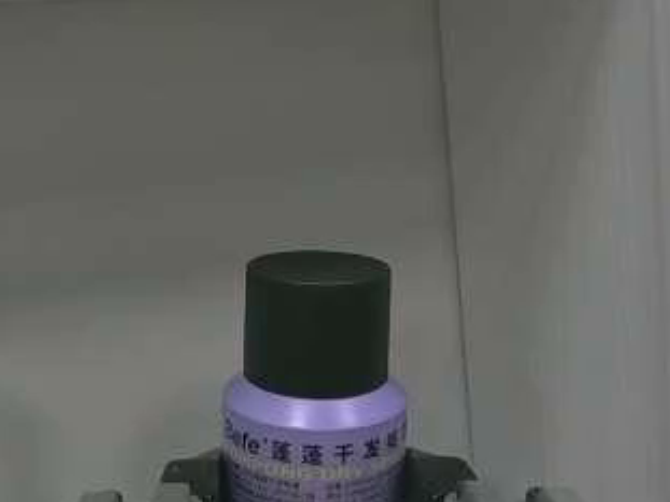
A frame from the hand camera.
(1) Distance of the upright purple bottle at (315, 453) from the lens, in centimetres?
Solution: 17.6 cm
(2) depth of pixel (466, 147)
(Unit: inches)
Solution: 10.3 in
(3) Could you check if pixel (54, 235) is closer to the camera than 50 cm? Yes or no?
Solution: Yes
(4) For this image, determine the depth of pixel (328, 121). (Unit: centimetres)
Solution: 25.7 cm
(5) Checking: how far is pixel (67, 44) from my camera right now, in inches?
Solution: 8.9 in
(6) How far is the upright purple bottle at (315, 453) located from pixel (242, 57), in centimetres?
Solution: 12.3 cm
